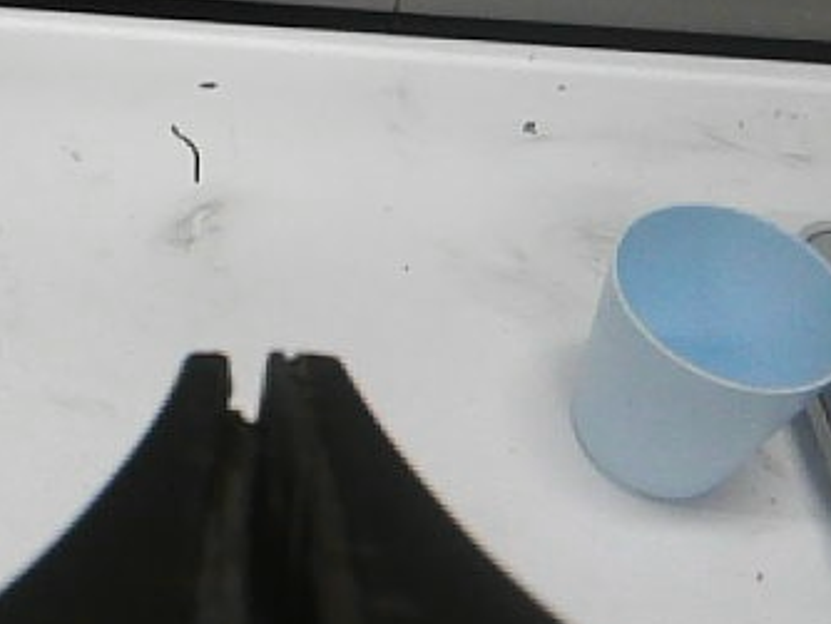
Question: distance camera the cup
(Unit: m) Number only.
Answer: 0.434

Question: Please tell me how long the cup is. (Unit: m) Number only.
Answer: 0.102

